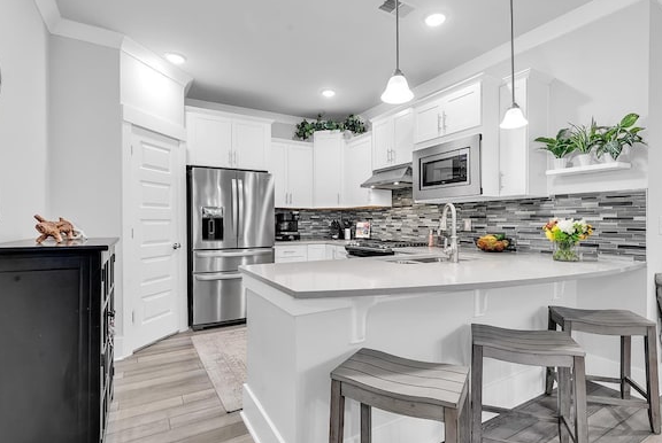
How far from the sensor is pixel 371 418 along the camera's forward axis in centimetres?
163

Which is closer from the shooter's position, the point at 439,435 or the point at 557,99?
the point at 439,435

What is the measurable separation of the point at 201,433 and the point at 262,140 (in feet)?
10.8

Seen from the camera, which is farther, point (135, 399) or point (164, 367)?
point (164, 367)

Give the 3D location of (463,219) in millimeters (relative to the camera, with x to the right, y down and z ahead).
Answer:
(1336, -17, 3655)

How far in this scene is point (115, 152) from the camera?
311 centimetres

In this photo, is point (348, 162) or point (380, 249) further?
point (348, 162)

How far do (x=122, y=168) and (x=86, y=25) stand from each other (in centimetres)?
113

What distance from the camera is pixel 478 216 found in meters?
3.50

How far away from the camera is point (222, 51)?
10.9 feet

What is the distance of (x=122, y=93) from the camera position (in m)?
3.14

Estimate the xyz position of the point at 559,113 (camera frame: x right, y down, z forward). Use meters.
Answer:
(1.79, -0.85, 2.84)

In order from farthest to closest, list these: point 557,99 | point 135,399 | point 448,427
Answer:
point 557,99 → point 135,399 → point 448,427

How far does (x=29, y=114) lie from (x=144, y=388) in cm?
195

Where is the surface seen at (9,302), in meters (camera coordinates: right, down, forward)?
(-1.17, 0.30, 1.35)

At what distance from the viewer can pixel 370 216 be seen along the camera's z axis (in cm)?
518

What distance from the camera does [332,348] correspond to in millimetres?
1588

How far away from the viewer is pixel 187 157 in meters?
4.02

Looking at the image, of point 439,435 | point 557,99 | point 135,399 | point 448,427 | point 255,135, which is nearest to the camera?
point 448,427

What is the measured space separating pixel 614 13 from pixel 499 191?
1.41 meters

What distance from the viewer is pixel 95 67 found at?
9.97 feet

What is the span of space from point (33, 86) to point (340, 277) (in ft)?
8.02

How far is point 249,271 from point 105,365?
31.5 inches
